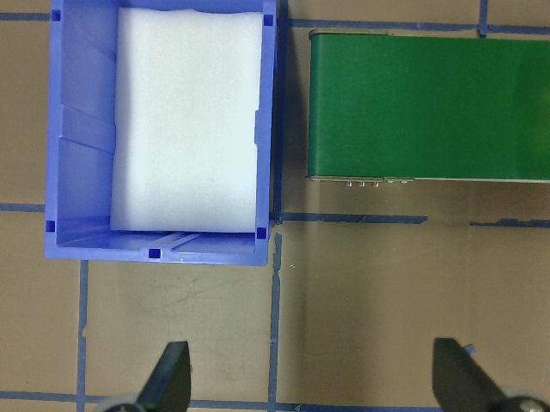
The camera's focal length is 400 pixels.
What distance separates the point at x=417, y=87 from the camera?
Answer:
About 41.4 centimetres
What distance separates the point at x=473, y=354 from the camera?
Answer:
About 49.1 centimetres
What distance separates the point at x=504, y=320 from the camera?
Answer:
About 49.0 centimetres
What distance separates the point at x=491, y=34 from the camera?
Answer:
About 48.0 centimetres
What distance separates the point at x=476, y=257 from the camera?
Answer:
About 48.8 centimetres
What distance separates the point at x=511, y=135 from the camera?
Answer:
About 41.3 centimetres
